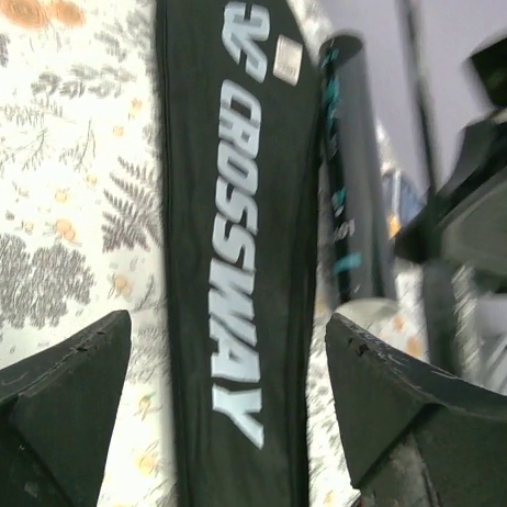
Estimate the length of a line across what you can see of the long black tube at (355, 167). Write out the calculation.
Physical span ≈ 6.1 cm
Opposite edges: (327, 171), (378, 165)
Apparent span = √((378 - 327)² + (171 - 165)²) = 51 px
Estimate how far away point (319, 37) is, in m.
0.665
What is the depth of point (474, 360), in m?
0.174
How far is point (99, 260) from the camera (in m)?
0.330
